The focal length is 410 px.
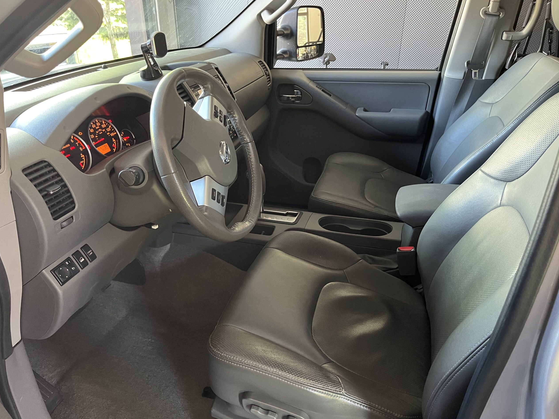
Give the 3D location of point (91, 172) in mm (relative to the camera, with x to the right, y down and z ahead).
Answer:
(-481, -95, 1057)

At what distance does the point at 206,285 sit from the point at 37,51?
1.18 m

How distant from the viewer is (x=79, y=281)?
1.04 metres

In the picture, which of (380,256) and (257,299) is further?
(380,256)

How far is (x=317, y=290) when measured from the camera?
1164 millimetres

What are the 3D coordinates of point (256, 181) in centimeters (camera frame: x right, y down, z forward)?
(-7, -9, 130)

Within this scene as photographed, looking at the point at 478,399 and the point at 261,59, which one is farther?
the point at 261,59

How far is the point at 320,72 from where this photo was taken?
7.77ft

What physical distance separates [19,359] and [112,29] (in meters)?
1.47

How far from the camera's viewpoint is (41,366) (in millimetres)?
1491

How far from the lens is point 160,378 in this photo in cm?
146

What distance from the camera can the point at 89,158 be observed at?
1.09 metres

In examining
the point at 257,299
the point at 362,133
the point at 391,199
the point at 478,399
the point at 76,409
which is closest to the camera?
the point at 478,399

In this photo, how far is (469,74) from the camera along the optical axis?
2.10 metres

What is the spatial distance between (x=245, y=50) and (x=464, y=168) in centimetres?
144

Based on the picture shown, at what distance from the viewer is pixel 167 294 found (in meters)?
1.86

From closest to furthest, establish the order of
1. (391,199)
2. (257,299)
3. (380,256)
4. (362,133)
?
1. (257,299)
2. (380,256)
3. (391,199)
4. (362,133)

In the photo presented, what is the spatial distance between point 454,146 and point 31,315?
166 cm

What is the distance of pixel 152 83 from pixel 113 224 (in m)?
0.55

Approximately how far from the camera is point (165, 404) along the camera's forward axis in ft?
4.49

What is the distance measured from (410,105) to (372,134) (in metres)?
0.26

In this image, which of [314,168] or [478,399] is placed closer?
[478,399]

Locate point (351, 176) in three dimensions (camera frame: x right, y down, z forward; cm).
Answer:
(35, -16, 199)
